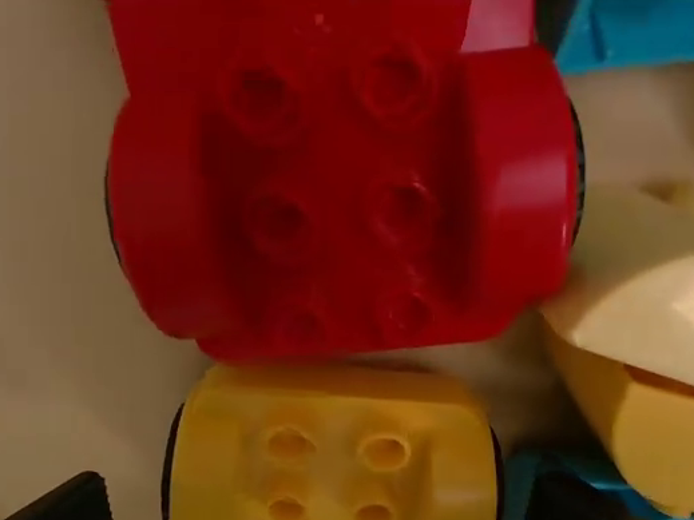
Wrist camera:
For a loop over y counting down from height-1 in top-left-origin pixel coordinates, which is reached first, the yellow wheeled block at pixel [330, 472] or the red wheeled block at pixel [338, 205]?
the yellow wheeled block
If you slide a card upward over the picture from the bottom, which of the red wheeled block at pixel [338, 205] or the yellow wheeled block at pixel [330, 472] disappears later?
the red wheeled block
